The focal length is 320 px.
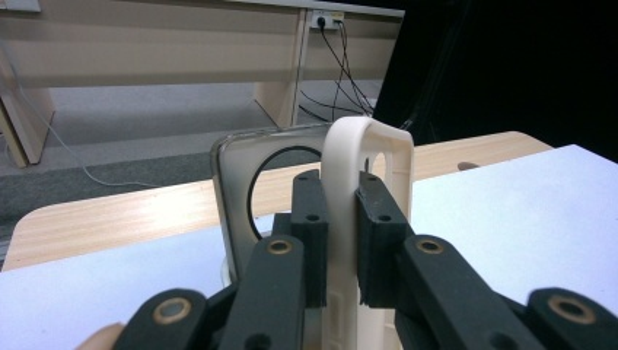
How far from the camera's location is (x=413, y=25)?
50.75 inches

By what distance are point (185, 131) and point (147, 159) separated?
0.310 m

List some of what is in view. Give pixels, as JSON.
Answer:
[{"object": "clear case", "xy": [241, 190]}]

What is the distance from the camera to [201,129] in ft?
5.806

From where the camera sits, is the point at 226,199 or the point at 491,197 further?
the point at 491,197

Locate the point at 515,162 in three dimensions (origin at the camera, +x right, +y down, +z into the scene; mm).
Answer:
(312, -19, 475)

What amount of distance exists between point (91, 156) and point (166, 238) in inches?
57.48

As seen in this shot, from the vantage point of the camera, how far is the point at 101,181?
1.306m

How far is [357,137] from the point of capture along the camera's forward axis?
10.0 cm

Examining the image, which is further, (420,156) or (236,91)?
(236,91)

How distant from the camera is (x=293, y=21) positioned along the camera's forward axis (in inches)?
57.17

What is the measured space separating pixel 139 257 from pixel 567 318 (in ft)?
0.886

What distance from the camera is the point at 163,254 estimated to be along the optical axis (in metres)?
0.255

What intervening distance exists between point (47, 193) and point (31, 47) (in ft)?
1.760

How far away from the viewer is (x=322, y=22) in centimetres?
147.6

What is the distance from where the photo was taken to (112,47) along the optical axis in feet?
4.031

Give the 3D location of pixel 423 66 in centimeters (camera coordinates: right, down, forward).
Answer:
(50.4, -47.9, 138.7)

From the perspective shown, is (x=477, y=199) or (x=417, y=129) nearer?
(x=477, y=199)
